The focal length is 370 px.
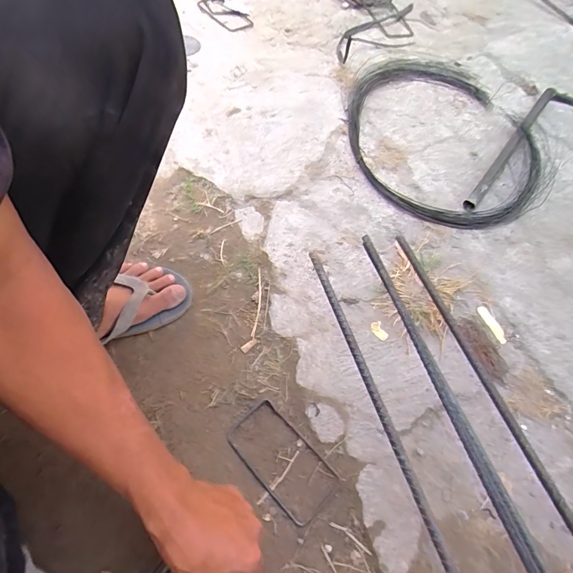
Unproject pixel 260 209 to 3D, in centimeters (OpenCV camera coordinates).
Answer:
(-4.6, -13.4, 63.2)

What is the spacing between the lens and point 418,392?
50.3 cm

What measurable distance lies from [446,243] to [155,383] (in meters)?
0.514

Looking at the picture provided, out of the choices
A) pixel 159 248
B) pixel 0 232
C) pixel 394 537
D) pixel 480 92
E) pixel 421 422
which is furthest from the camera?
pixel 480 92

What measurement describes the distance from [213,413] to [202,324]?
0.427 ft

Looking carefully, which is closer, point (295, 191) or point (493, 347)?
point (493, 347)

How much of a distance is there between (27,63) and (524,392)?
635 mm

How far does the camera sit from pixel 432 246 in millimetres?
621

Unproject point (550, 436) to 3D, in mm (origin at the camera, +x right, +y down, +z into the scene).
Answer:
(351, 200, 487)

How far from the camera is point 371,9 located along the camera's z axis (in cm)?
92.7

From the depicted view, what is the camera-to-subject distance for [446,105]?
2.606 ft

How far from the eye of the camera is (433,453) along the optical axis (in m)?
0.469

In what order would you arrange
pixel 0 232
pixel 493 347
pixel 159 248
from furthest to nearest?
1. pixel 159 248
2. pixel 493 347
3. pixel 0 232

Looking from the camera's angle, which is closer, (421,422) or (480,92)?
(421,422)

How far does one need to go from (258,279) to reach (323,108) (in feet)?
1.341

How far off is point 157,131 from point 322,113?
0.526 metres

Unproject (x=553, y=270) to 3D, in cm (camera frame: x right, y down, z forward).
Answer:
(44.5, -2.7, 61.0)

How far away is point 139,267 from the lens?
0.559 meters

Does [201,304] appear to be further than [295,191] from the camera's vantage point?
No

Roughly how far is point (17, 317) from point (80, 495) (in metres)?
0.310

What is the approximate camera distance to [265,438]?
476 millimetres

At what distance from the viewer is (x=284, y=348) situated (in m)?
0.525

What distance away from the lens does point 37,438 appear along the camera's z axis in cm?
46.1
